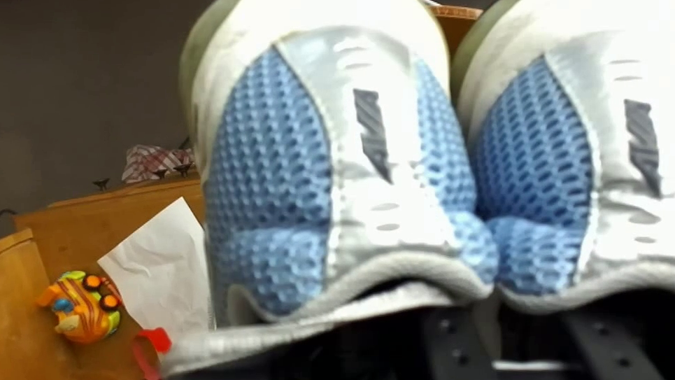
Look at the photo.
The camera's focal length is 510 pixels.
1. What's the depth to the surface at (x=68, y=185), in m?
around 1.888 meters
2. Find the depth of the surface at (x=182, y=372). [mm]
around 94 millimeters
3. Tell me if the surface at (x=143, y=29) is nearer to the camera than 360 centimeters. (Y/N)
Y
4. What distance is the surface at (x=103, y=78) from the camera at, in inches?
around 68.5 inches
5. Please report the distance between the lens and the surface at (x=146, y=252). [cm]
around 82.6 centimeters
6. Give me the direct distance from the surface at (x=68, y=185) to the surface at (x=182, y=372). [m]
around 2.022 meters
